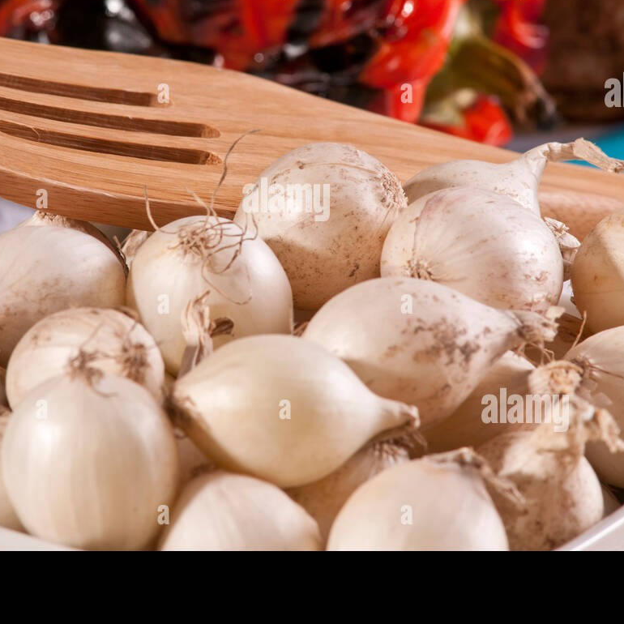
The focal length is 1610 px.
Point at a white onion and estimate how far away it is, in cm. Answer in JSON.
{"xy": [420, 340], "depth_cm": 26.8}
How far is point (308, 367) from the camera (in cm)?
25.6
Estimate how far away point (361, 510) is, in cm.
24.5
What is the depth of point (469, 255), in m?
0.29
